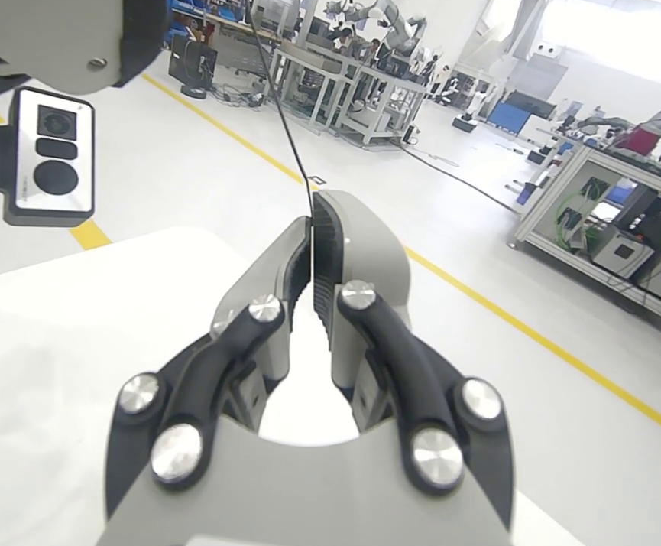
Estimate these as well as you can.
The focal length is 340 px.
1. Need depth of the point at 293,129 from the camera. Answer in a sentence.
I'd say 3.34 metres.
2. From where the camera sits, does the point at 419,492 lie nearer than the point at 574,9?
Yes
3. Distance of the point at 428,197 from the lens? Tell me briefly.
Roughly 3.19 metres from the viewpoint.
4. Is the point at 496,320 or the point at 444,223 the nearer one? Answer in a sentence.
The nearer one is the point at 496,320.
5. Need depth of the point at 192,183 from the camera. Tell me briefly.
Approximately 1.90 metres.
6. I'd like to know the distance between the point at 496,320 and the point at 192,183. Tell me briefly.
Around 1.87 metres, point to point.
